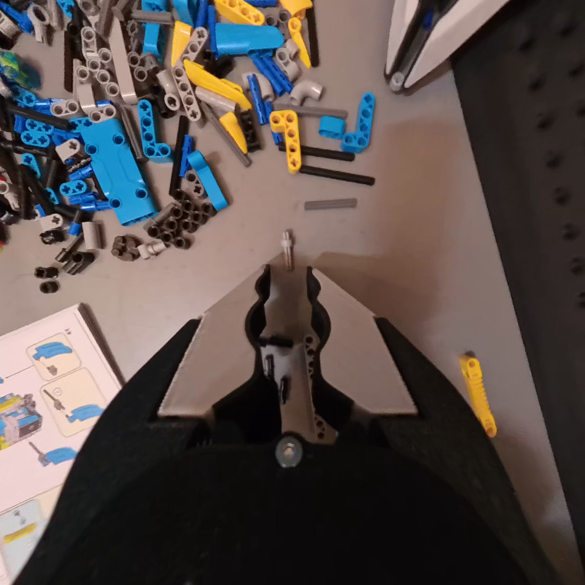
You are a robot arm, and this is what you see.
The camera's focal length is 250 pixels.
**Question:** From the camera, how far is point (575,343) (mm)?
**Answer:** Its depth is about 151 millimetres.

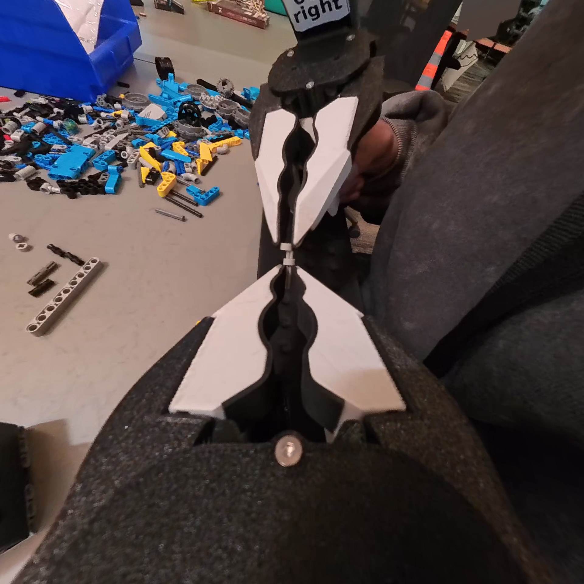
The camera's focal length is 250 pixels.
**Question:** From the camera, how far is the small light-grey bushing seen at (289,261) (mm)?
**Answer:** Its depth is about 146 millimetres.

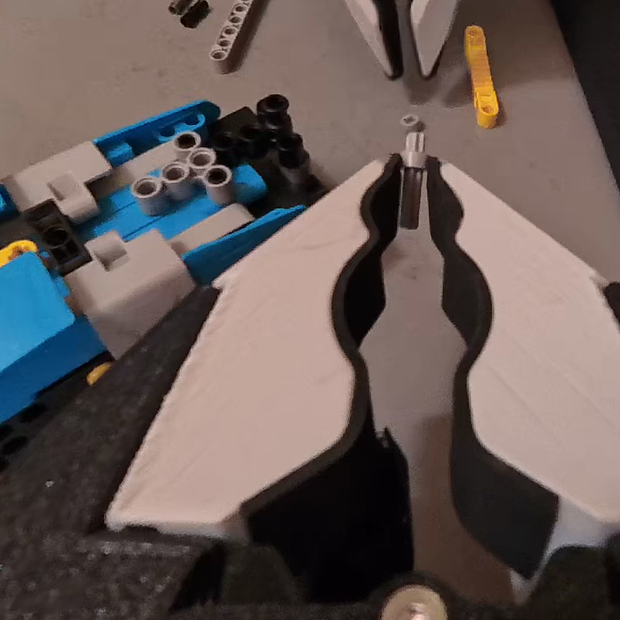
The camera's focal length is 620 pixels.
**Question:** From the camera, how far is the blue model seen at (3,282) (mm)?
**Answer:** Its depth is about 151 millimetres.

